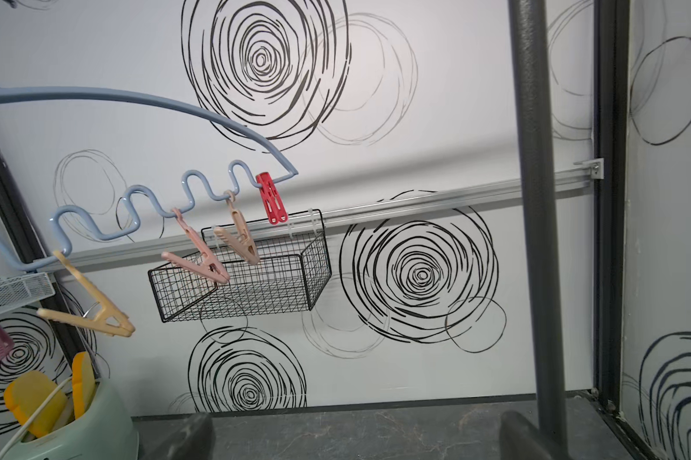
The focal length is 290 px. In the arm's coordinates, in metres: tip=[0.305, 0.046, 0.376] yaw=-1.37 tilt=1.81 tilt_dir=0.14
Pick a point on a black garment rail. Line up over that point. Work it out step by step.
Black garment rail: pixel (535, 220)
Going straight down, the gripper lands: below the picture
Error right in the picture ≈ 0.107 m
Error up in the picture ≈ 0.079 m
Picture right, in the arm's axes = (cos(yaw), sin(yaw)) = (cos(-1.37), sin(-1.37)) = (0.199, -0.980)
Picture up, in the arm's axes = (-sin(yaw), cos(yaw)) = (0.980, 0.199)
Move = error right × picture right + error up × picture up = 0.107 × (0.199, -0.980) + 0.079 × (0.980, 0.199) = (0.099, -0.089) m
Target = tip + move = (0.305, 0.046) + (0.099, -0.089) = (0.404, -0.043) m
Distance to move = √(0.099² + (-0.089)²) = 0.133 m
Lined up to begin with (within 0.02 m)? 0.133 ≥ 0.02, so no
